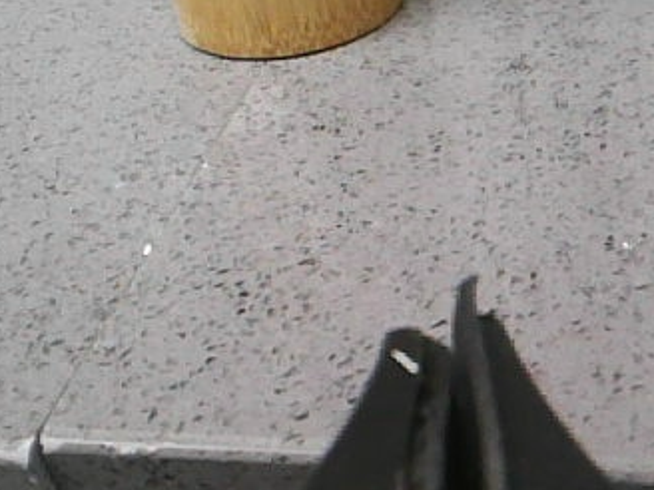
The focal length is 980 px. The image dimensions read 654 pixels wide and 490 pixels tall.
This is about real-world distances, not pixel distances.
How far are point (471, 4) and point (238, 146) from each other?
0.105 m

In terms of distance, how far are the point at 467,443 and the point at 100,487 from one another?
0.131m

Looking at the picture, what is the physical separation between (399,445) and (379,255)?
144 mm

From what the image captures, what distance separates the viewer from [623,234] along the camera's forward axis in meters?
0.221

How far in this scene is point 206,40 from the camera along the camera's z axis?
325mm

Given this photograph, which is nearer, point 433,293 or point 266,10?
point 433,293

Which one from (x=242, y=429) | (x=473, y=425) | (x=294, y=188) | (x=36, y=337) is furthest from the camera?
(x=294, y=188)

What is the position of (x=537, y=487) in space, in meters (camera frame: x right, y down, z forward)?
(0.017, 0.019, 0.080)

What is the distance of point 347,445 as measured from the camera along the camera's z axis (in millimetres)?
89

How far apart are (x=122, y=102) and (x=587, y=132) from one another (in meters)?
0.146

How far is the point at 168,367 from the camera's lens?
21.5cm

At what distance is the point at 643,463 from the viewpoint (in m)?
0.173

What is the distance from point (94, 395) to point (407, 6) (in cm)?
18.3

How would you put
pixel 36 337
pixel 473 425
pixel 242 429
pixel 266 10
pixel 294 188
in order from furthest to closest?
1. pixel 266 10
2. pixel 294 188
3. pixel 36 337
4. pixel 242 429
5. pixel 473 425

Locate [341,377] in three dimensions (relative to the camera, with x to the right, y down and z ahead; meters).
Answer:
(0.003, 0.026, 0.203)

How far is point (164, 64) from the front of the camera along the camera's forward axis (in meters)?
0.329

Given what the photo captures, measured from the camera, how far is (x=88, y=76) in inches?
13.07

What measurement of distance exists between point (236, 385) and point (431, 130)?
3.86 inches

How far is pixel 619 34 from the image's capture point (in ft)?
0.966

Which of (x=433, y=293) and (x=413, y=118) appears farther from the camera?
(x=413, y=118)

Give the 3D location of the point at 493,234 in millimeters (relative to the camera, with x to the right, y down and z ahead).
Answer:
(39, -2, 230)

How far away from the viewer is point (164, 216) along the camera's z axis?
0.260 m

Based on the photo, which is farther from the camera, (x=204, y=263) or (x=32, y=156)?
(x=32, y=156)
